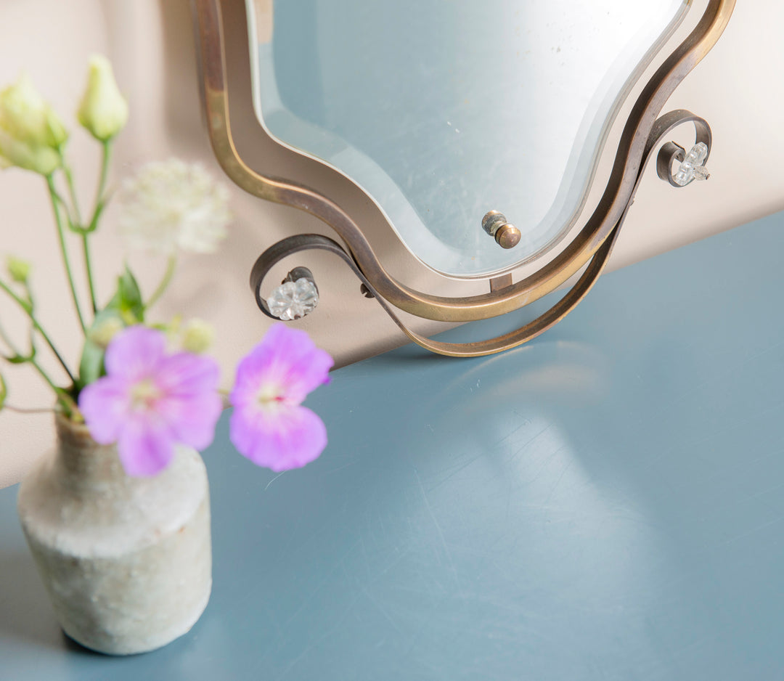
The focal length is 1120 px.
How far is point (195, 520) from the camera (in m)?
0.370
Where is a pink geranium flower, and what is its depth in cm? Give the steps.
Location: (151, 401)
Opposite edges: (129, 473), (164, 335)
Apparent span = sqrt((164 - 129)**2 + (473 - 335)**2) = 142 px
Real span ~ 3.8 cm
Distance from the camera = focal length * real span / apparent span = 1120 * 3.8 / 142 = 30.0 cm
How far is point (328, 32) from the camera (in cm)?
41.4
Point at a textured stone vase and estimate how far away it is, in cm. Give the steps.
Location: (119, 542)
Opposite edges: (56, 417), (170, 639)
Apparent span = sqrt((170 - 56)**2 + (639 - 417)**2) = 250 px
Real span ~ 8.1 cm
Distance from the camera = focal length * real span / apparent span = 1120 * 8.1 / 250 = 36.3 cm
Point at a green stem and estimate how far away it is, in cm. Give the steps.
Location: (65, 250)
Opposite edges: (48, 175), (82, 332)
Apparent span = sqrt((82 - 48)**2 + (332 - 175)**2) = 161 px
Real span ~ 4.8 cm
Distance from the camera = focal length * real span / apparent span = 1120 * 4.8 / 161 = 33.4 cm
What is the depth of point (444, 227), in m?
0.491
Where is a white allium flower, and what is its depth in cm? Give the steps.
Location: (173, 208)
Opposite edges: (120, 205), (229, 213)
Apparent span = sqrt((229 - 120)**2 + (213 - 205)**2) = 109 px
Real span ~ 3.2 cm
Distance from the camera = focal length * real span / apparent span = 1120 * 3.2 / 109 = 32.9 cm
